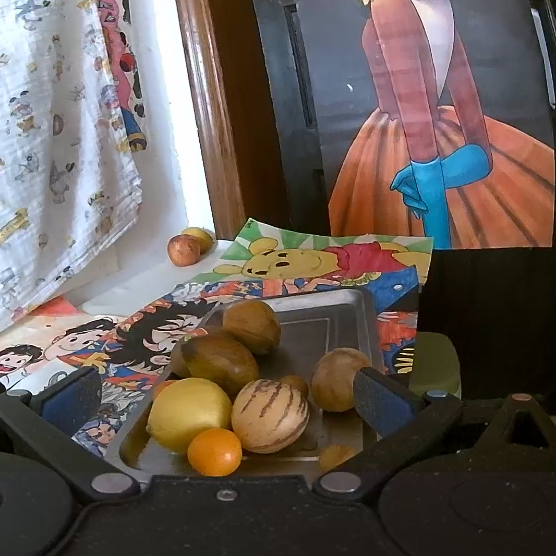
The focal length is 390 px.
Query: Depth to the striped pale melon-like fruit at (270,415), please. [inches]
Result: Roughly 9.3 in from the viewpoint.
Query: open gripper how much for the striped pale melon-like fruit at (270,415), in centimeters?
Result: About 5.2 cm.
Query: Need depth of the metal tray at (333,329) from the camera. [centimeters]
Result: About 39.4 cm.
